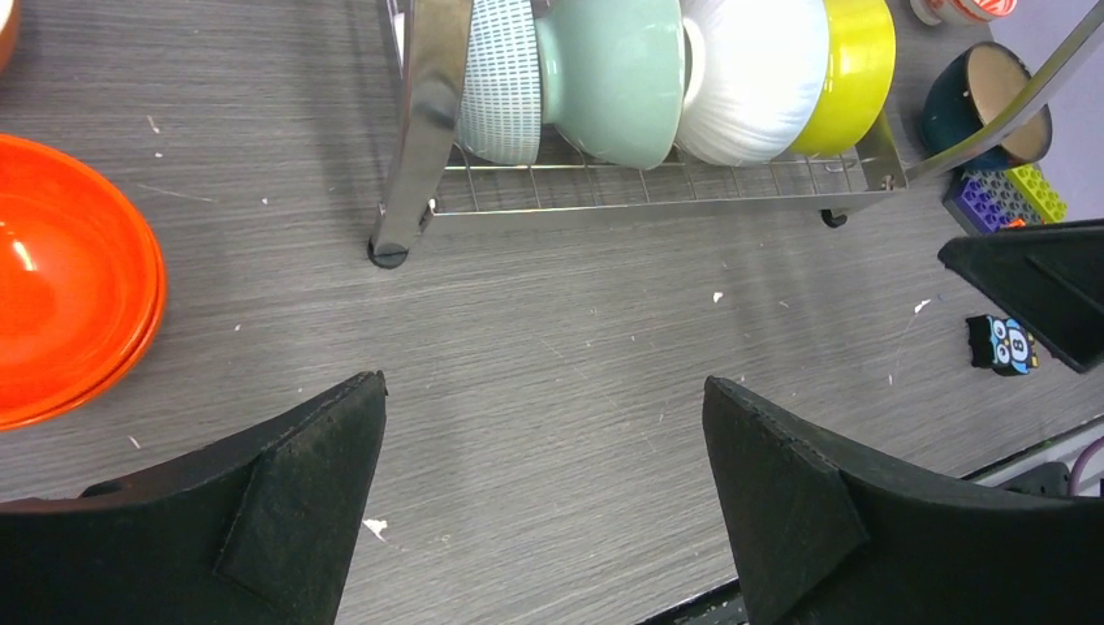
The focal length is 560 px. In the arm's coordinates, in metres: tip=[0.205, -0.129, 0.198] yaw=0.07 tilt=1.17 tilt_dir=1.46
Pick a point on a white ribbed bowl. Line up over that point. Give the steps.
White ribbed bowl: at (757, 39)
Where the gripper would land: (416, 428)
Error right in the image ≈ 0.141 m
Error up in the image ≈ 0.197 m
Image right, in the arm's axes = (cos(yaw), sin(yaw)) = (cos(0.07), sin(0.07)) = (0.998, 0.070)
Image up, in the arm's axes = (-sin(yaw), cos(yaw)) = (-0.070, 0.998)
Move = error right × image right + error up × image up = 0.141 × (0.998, 0.070) + 0.197 × (-0.070, 0.998) = (0.127, 0.206) m
New position = tip + move = (0.205, -0.129) + (0.127, 0.206) = (0.332, 0.077) m
Length of the move = √(0.127² + 0.206²) = 0.242 m
Lined up before moving (within 0.02 m)? 0.242 ≥ 0.02, so no
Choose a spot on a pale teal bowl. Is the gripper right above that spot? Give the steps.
Pale teal bowl: at (611, 44)
Where the gripper would land: (416, 428)
Error right in the image ≈ 0.058 m
Error up in the image ≈ 0.173 m
Image right, in the arm's axes = (cos(yaw), sin(yaw)) = (cos(0.07), sin(0.07)) = (0.998, 0.070)
Image up, in the arm's axes = (-sin(yaw), cos(yaw)) = (-0.070, 0.998)
Move = error right × image right + error up × image up = 0.058 × (0.998, 0.070) + 0.173 × (-0.070, 0.998) = (0.046, 0.177) m
New position = tip + move = (0.205, -0.129) + (0.046, 0.177) = (0.251, 0.048) m
Length of the move = √(0.046² + 0.177²) = 0.183 m
Lined up (within 0.02 m)? 0.183 ≥ 0.02, so no
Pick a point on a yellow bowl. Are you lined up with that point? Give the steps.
Yellow bowl: at (845, 103)
Where the gripper would land: (416, 428)
Error right in the image ≈ 0.224 m
Error up in the image ≈ 0.191 m
Image right, in the arm's axes = (cos(yaw), sin(yaw)) = (cos(0.07), sin(0.07)) = (0.998, 0.070)
Image up, in the arm's axes = (-sin(yaw), cos(yaw)) = (-0.070, 0.998)
Move = error right × image right + error up × image up = 0.224 × (0.998, 0.070) + 0.191 × (-0.070, 0.998) = (0.210, 0.206) m
New position = tip + move = (0.205, -0.129) + (0.210, 0.206) = (0.415, 0.077) m
Length of the move = √(0.210² + 0.206²) = 0.294 m
Lined up (within 0.02 m)? 0.294 ≥ 0.02, so no
